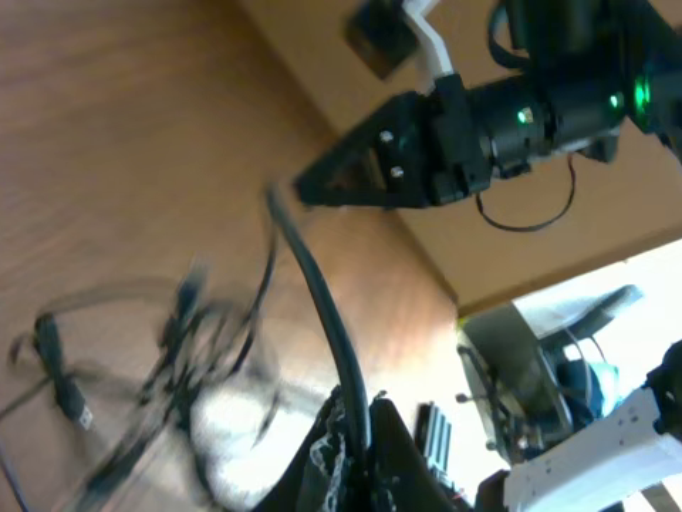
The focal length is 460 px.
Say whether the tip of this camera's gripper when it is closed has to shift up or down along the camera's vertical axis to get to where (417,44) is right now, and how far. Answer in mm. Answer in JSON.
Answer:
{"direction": "up", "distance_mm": 158}

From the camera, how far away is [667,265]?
217.5 cm

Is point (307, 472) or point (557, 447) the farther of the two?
point (557, 447)

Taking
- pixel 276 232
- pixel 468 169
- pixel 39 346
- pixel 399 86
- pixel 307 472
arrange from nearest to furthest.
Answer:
pixel 307 472 → pixel 468 169 → pixel 39 346 → pixel 276 232 → pixel 399 86

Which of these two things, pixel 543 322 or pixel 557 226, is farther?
pixel 543 322

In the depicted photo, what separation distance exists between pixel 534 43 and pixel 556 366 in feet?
8.49

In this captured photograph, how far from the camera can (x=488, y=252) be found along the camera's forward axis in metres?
0.95

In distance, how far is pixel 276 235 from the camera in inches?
24.58

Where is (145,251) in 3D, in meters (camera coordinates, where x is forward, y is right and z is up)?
(0.462, -0.190, 0.005)

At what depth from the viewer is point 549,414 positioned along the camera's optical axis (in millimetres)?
2710

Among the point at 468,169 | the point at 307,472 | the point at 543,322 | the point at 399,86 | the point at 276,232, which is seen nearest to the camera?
the point at 307,472

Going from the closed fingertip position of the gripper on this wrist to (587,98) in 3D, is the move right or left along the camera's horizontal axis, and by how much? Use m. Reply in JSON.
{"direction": "right", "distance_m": 0.139}

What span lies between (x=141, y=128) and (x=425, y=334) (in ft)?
1.82

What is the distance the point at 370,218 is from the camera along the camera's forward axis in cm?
85.2

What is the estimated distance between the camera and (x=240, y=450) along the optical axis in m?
0.45

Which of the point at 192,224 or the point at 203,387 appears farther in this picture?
the point at 192,224

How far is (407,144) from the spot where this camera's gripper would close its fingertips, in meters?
0.19

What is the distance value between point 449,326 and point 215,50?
0.64 metres

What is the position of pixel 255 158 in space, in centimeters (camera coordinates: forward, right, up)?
(66.1, -12.0, 13.8)

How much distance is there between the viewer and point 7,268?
36.5 cm

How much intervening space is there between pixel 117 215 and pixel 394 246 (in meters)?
0.53

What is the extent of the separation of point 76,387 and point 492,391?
293.4cm

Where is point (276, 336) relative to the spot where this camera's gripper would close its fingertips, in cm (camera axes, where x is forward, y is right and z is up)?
(44.9, -8.0, -6.0)

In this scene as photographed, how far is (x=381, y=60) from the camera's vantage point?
28.0 centimetres

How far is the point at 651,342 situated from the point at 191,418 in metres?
2.71

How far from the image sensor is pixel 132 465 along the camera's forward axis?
369 mm

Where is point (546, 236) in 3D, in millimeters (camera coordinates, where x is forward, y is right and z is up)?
(901, 413, 39)
